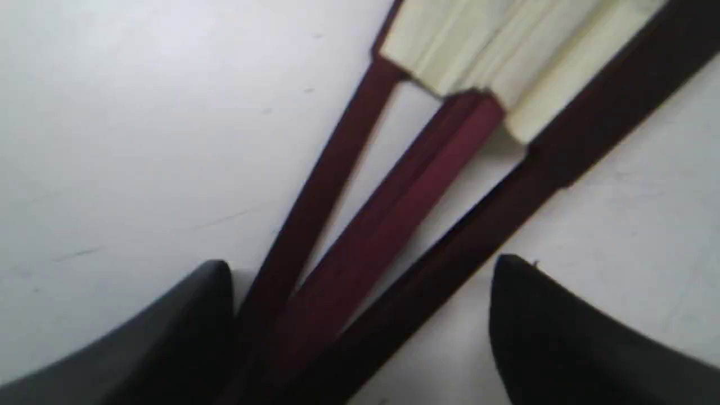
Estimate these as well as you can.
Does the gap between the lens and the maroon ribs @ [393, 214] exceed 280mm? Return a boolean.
False
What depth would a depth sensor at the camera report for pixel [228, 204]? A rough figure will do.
Approximately 135mm.
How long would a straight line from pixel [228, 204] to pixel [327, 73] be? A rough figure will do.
Approximately 44mm.
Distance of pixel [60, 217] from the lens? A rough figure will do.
Approximately 129mm.
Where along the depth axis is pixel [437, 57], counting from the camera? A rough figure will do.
Approximately 137mm.
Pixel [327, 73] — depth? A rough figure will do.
Approximately 137mm.
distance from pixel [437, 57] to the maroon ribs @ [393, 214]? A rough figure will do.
Approximately 44mm.
